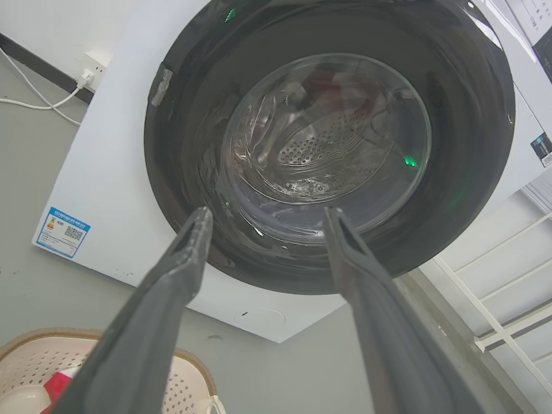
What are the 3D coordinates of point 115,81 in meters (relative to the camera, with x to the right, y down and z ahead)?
(-0.201, -0.158, 0.343)

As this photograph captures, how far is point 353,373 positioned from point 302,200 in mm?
670

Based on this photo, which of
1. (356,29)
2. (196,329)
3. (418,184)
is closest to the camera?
(356,29)

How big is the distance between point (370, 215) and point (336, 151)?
123 millimetres

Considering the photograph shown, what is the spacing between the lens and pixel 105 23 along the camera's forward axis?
0.795 m

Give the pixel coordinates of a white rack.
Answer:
(539,299)

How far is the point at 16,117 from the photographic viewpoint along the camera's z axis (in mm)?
722

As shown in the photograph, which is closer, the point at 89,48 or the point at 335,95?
the point at 335,95

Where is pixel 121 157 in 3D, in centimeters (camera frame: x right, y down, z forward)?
(-22.6, -7.3, 40.7)

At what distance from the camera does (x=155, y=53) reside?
32.1 centimetres

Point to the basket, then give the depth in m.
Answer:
[5, 359], 0.308 m

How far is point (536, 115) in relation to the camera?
0.417m

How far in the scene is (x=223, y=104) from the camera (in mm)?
358

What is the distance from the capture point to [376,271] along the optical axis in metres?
0.073

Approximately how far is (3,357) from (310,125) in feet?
1.586

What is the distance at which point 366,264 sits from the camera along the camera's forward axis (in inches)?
2.97

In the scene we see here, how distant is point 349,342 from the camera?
3.177 ft

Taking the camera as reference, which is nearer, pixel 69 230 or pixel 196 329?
pixel 69 230

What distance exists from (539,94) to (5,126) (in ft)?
3.670
